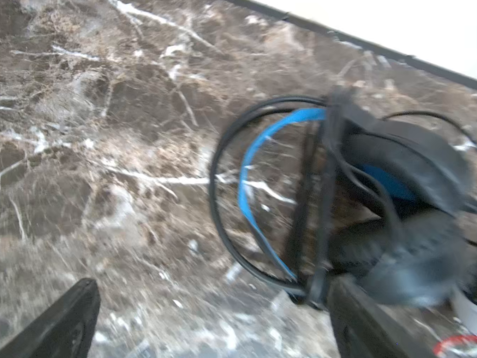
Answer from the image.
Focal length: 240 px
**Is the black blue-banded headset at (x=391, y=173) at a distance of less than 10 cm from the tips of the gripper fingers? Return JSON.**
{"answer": false}

